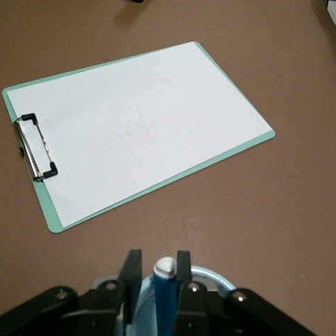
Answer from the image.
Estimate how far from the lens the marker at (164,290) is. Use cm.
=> Estimated at 15.4 centimetres.
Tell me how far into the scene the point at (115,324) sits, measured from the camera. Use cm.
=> Roughly 9.0 centimetres.
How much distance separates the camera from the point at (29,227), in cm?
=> Approximately 28.1 centimetres.
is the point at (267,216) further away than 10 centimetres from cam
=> Yes.
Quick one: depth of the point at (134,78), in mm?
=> About 402 millimetres.
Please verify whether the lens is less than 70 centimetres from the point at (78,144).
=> Yes.
